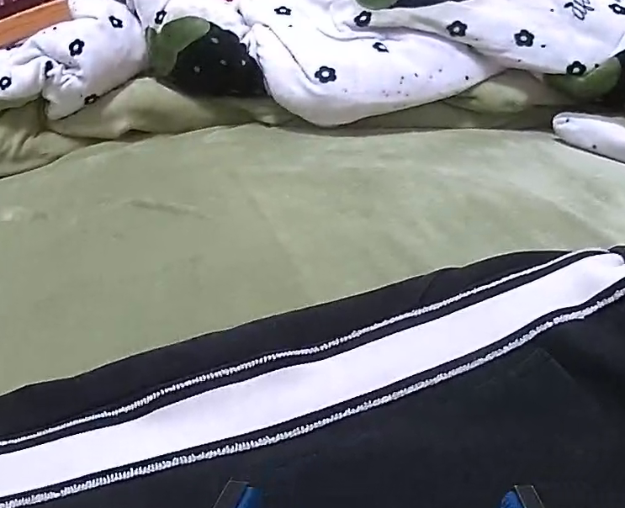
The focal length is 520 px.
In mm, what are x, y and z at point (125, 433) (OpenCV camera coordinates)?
(-91, 81, 227)

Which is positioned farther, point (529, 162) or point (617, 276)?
point (529, 162)

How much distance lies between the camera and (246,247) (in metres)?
0.412

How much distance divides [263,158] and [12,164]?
0.427m

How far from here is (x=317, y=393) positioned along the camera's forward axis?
0.782 ft

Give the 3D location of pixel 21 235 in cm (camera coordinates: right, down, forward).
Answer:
(-31.1, -3.4, 49.8)

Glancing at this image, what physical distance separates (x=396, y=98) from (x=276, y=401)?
49.5 centimetres

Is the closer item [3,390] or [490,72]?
[3,390]

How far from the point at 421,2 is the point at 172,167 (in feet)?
1.278

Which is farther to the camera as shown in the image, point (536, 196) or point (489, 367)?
point (536, 196)

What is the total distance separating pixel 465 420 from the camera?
216 mm

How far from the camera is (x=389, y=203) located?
1.518ft

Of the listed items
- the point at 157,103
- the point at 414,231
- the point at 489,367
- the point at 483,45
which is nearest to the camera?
the point at 489,367

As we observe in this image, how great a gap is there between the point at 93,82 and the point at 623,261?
697 mm

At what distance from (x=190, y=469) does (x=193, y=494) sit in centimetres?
1.3

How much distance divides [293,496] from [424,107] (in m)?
0.569

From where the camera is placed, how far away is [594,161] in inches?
22.13

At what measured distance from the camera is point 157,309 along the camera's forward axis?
0.351 m

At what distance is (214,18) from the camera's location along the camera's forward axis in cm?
69.5

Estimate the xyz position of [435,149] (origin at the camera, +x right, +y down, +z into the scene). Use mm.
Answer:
(139, -126, 591)

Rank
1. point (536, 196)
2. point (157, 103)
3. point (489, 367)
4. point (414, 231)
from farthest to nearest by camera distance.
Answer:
1. point (157, 103)
2. point (536, 196)
3. point (414, 231)
4. point (489, 367)

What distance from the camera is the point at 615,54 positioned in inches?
22.13

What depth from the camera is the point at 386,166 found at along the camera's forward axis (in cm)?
54.4
